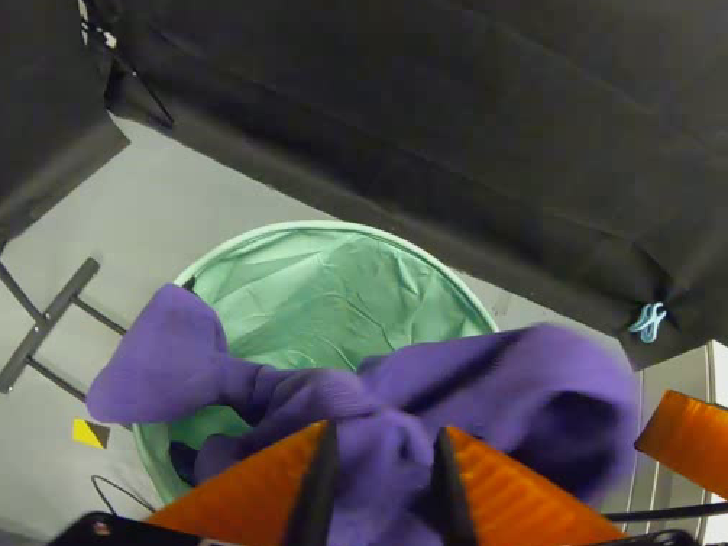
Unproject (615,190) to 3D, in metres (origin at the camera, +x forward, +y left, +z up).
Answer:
(0.682, -0.421, 0.151)

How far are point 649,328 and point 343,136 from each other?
0.776 m

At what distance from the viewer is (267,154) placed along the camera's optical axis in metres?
0.754

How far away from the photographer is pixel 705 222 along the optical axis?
675 millimetres

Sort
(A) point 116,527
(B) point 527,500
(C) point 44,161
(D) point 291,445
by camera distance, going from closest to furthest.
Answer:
(A) point 116,527 < (B) point 527,500 < (D) point 291,445 < (C) point 44,161

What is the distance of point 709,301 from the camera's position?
28.33 inches

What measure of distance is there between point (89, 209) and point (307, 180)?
391mm

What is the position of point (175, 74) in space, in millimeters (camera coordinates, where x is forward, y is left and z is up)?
(651, 317, 359)

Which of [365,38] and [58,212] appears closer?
[365,38]

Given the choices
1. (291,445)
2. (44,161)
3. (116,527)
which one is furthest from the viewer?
(44,161)

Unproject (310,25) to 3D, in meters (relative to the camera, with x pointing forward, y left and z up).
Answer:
(0.539, 0.080, 0.375)

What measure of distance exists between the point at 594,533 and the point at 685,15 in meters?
0.637

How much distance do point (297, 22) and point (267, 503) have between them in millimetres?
628

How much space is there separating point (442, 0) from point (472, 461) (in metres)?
0.564

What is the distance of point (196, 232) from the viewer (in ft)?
2.354

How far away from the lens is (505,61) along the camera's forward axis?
0.529 meters

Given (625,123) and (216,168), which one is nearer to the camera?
(625,123)

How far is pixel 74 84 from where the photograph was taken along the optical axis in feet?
2.046

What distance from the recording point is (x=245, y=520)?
9.5cm

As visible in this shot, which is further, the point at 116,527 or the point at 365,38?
the point at 365,38

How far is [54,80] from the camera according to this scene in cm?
58.1

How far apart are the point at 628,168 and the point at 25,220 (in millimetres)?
1020

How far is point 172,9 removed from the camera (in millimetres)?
548
